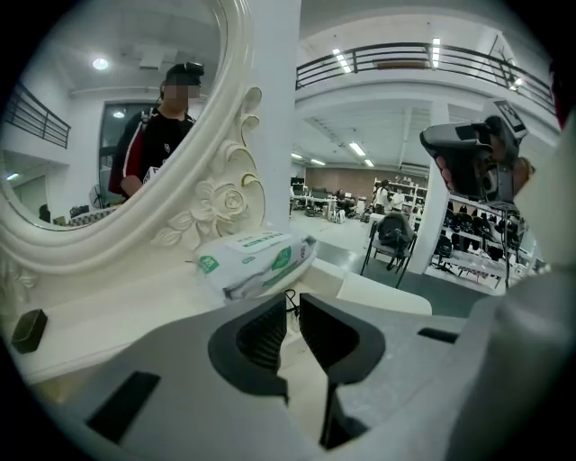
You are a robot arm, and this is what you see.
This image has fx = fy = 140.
Query: Please report the distance between the lens and the spot at pixel 341,219. A rough figure will do.
Result: Roughly 15 feet from the viewpoint.
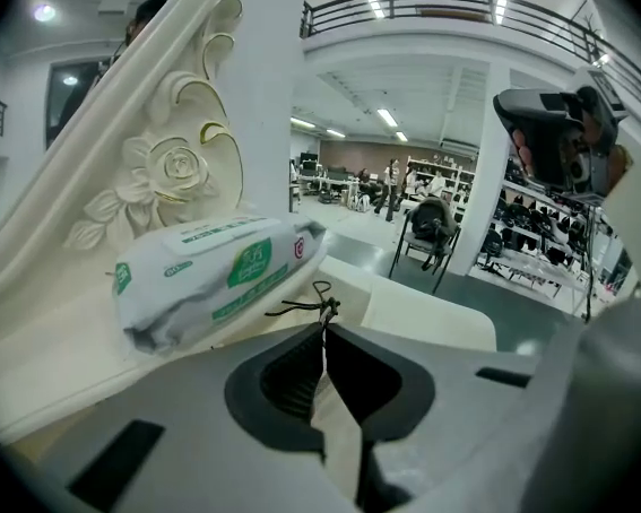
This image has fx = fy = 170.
Query: Please report the distance between the lens and the spot at pixel 357,154. A rough figure will do.
Result: Roughly 13 feet from the viewpoint.
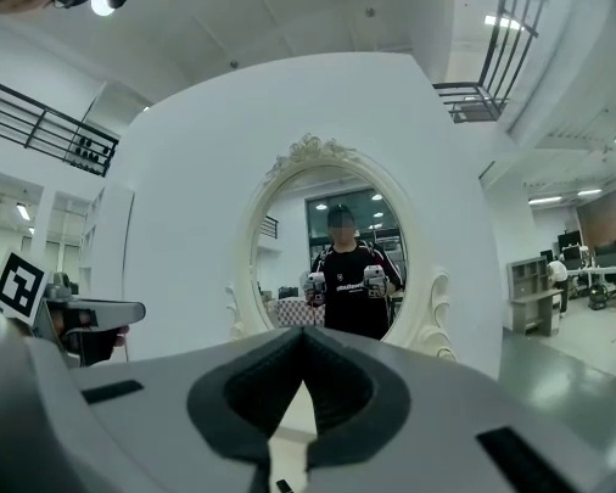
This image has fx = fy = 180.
Query: Please report the distance between the lens and the spot at pixel 241,172. A rough figure will do.
Result: Roughly 2 feet from the viewpoint.
